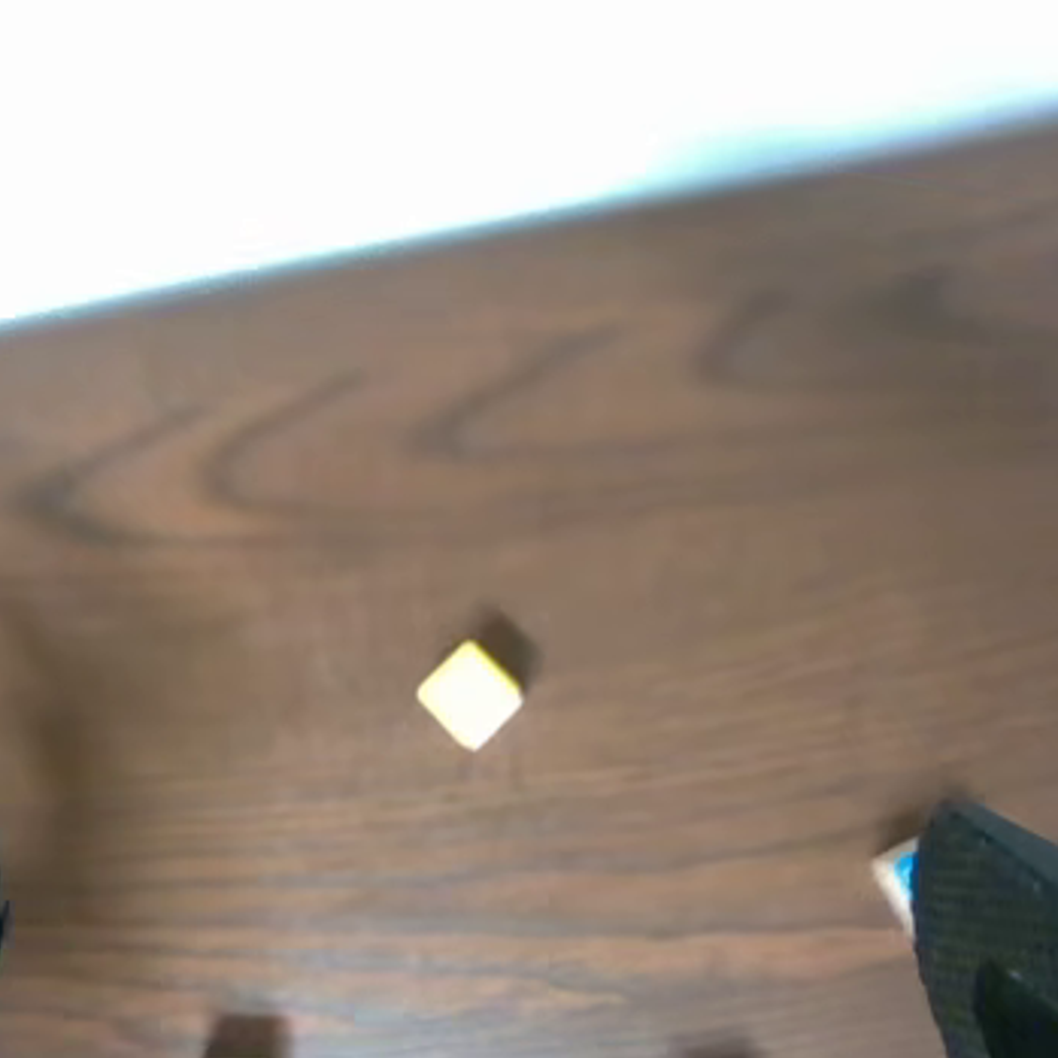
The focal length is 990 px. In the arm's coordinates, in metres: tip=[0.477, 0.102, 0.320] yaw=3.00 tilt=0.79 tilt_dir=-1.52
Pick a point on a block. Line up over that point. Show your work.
Block: at (468, 692)
Where the gripper would land: (591, 874)
Gap right in the image ≈ -0.044 m
Gap up in the image ≈ 0.069 m
Image right, in the arm's axes = (cos(yaw), sin(yaw)) = (cos(3.00), sin(3.00)) = (-0.990, 0.141)
Image up, in the arm's axes = (-sin(yaw), cos(yaw)) = (-0.141, -0.990)
Move = gap right · image right + gap up · image up = -0.044 · (-0.990, 0.141) + 0.069 · (-0.141, -0.990) = (0.034, -0.075) m
Target = tip + move = (0.477, 0.102) + (0.034, -0.075) = (0.511, 0.027) m
Distance to move = √(0.034² + (-0.075)²) = 0.082 m
Lined up before the move (within 0.02 m)? 0.082 ≥ 0.02, so no
